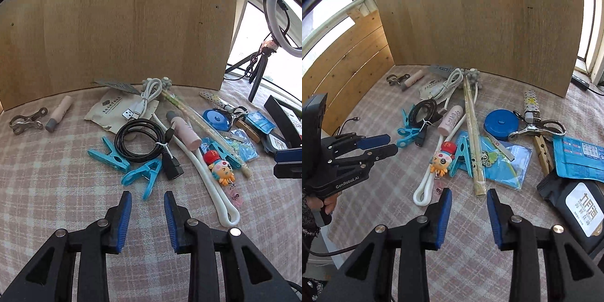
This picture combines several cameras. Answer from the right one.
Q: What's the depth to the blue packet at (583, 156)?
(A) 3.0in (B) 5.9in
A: B
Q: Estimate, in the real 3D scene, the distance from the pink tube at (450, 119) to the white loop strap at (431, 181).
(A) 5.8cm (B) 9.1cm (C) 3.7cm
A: B
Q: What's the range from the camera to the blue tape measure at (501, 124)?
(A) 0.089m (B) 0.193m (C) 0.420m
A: B
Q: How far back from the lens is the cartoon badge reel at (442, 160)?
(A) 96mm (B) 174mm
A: B
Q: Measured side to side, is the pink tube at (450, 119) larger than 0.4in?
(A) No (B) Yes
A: B
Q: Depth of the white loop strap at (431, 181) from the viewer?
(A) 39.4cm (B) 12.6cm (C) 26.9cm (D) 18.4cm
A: D
